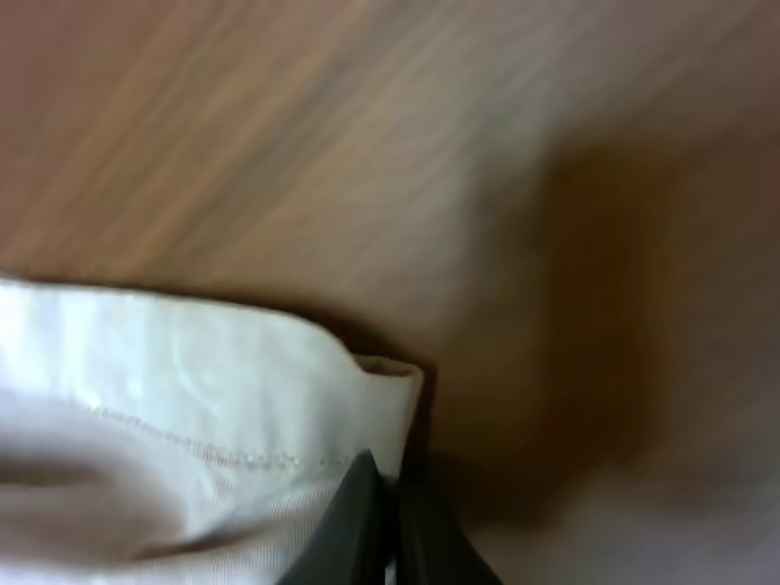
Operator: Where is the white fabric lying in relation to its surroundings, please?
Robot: The white fabric is lying on the brown wood-grained surface.
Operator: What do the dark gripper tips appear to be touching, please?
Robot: The edge of a white cloth
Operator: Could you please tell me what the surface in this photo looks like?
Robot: A brown, wood-grained surface
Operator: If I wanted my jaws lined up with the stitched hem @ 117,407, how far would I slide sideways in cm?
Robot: 6.4 left
